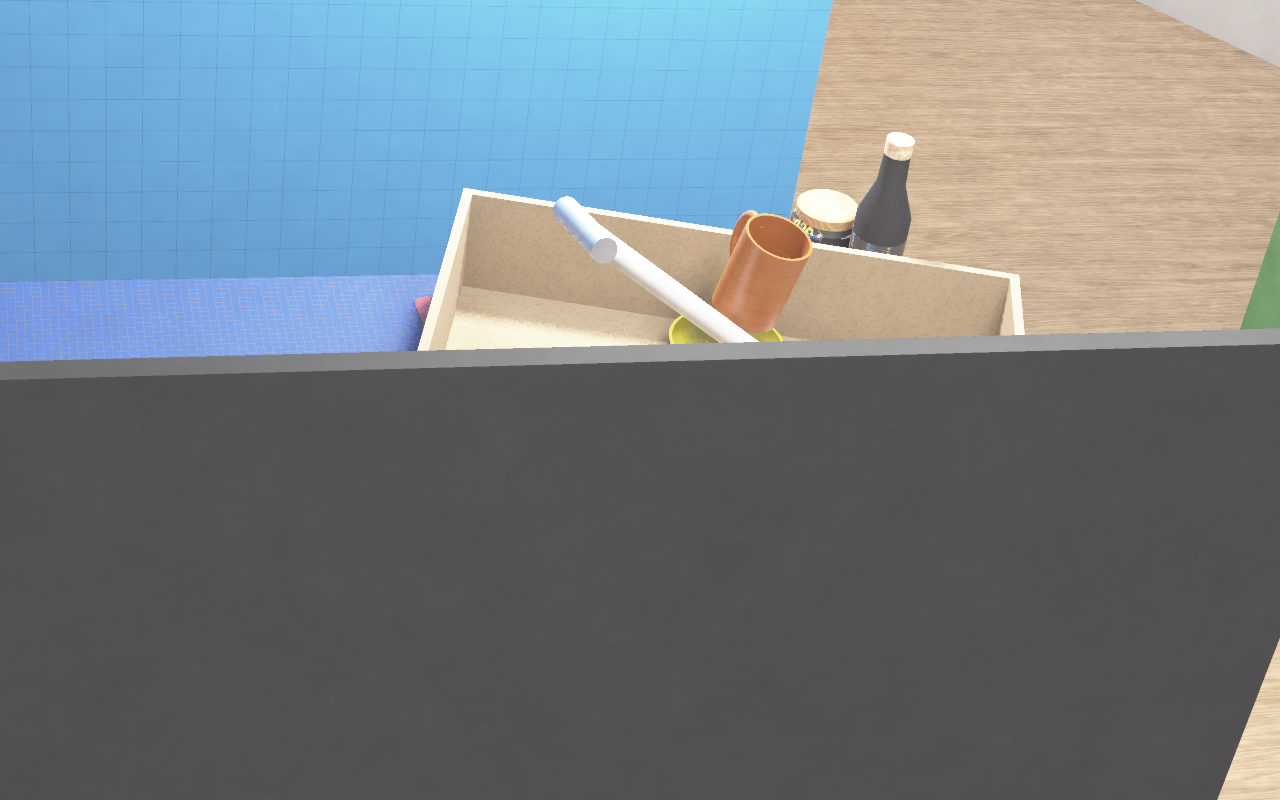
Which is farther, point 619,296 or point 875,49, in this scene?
point 875,49

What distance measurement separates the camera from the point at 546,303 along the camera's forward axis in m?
2.559

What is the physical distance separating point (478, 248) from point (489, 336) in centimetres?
10.6

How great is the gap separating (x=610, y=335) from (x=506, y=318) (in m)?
0.113

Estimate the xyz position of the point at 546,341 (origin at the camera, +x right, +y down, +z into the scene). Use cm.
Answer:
(-9.9, -6.2, 250.0)

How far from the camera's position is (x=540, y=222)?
251.0cm

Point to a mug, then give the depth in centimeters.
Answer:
(761,270), 236.6 centimeters

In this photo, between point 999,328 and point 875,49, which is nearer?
point 999,328

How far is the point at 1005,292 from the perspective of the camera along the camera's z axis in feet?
8.244

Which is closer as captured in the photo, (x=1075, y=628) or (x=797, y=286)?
(x=1075, y=628)

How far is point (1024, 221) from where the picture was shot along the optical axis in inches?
184.50

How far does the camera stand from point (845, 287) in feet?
8.286

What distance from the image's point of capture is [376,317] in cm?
250.2

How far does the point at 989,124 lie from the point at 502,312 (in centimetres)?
267.0

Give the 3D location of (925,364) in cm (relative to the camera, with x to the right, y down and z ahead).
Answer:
(20.1, -2.5, 165.8)

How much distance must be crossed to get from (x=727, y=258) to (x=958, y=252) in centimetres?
210.9

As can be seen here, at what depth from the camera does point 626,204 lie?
3.007m

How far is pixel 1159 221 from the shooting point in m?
4.758
